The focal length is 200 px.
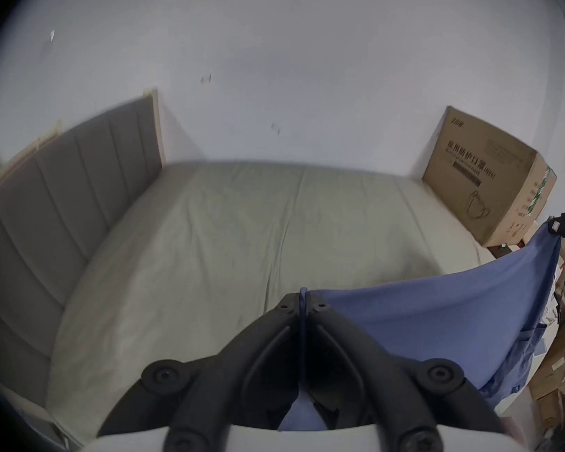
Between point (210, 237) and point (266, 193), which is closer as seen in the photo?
point (210, 237)

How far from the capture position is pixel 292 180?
0.812m

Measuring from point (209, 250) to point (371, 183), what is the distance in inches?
29.89

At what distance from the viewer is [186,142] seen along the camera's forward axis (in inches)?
33.95

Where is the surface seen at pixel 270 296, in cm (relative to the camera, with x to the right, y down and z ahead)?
(-2.9, 15.6, 42.0)

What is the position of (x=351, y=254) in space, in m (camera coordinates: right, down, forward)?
(0.192, 0.081, 0.523)

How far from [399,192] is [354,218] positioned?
39.2cm

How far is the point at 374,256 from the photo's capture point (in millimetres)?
521

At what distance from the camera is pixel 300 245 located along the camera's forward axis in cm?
53.9

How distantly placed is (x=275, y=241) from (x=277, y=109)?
0.609 meters

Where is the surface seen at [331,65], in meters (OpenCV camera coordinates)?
(0.194, -0.686, 0.638)

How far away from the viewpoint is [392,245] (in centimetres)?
55.3

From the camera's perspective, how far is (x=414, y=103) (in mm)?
712

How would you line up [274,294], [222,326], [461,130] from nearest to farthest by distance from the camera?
[222,326]
[274,294]
[461,130]

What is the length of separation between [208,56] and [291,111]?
0.464 meters

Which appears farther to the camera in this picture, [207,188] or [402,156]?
[402,156]

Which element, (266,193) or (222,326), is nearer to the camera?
(222,326)

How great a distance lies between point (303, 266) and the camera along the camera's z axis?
0.485 meters

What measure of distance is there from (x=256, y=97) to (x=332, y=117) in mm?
358

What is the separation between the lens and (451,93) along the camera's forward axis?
2.059 ft

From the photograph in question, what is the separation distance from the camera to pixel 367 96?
28.38 inches

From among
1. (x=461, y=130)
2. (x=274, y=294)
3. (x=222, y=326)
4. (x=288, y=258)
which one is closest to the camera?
(x=222, y=326)

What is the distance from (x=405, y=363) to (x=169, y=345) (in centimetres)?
42.3
